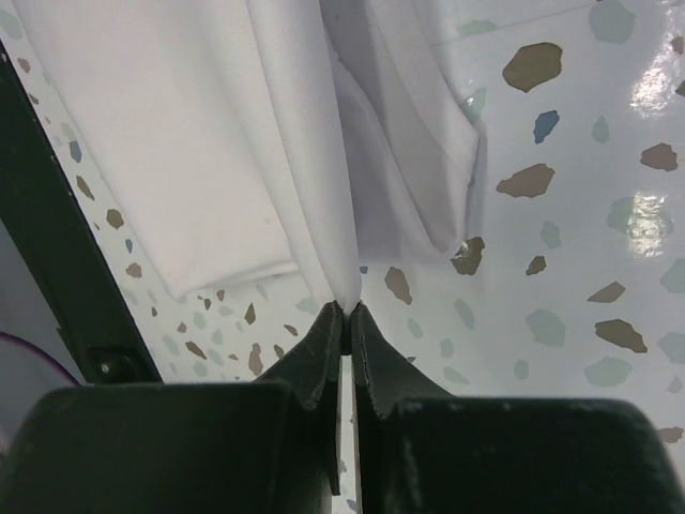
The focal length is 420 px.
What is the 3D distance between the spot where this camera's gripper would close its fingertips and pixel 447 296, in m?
0.068

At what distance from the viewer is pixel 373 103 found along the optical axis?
6.70 inches

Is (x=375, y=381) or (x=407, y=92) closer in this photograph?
(x=375, y=381)

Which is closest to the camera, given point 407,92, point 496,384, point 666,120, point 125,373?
point 666,120

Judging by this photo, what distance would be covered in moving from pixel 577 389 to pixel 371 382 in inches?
5.94

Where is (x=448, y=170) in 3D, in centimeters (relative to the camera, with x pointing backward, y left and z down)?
(-16.9, -3.9, -3.7)

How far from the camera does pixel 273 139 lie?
0.168 meters

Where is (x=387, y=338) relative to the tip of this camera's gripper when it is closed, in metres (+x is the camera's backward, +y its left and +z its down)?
(-0.078, -0.021, 0.023)

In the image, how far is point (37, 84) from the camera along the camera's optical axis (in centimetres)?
26.6

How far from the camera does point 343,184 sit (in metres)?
0.140

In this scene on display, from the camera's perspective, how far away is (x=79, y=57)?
0.213 metres

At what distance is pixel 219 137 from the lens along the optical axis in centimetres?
20.1

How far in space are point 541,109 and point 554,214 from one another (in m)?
0.040

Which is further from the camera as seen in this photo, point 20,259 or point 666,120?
point 20,259

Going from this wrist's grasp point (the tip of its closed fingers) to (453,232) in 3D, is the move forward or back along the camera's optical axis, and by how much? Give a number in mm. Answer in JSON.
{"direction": "forward", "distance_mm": 32}

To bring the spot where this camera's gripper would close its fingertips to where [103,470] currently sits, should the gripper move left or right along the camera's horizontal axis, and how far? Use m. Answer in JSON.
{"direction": "left", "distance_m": 0.016}

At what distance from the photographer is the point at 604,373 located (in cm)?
18.0

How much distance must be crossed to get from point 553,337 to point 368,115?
0.124 m

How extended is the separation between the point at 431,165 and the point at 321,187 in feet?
0.190

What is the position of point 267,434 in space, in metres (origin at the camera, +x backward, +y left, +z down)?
(-0.032, 0.006, 0.013)

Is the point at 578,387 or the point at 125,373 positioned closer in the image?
the point at 578,387

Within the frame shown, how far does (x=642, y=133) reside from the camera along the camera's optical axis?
0.137 m

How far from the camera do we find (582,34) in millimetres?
133

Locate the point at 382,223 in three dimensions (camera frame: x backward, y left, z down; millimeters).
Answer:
(-196, -15, -19)

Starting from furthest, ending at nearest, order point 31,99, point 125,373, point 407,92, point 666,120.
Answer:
1. point 125,373
2. point 31,99
3. point 407,92
4. point 666,120

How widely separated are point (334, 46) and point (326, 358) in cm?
12.9

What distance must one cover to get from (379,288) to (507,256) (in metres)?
0.066
